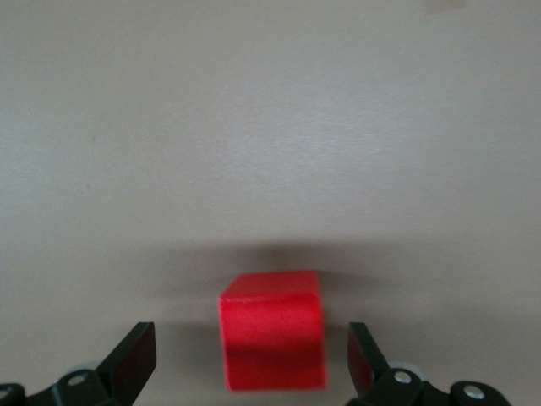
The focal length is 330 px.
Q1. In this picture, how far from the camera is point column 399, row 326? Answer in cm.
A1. 19.7

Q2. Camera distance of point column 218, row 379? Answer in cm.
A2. 20.7

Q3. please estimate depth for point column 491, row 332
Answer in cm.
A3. 19.2

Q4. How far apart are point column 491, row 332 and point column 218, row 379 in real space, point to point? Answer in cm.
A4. 16.9

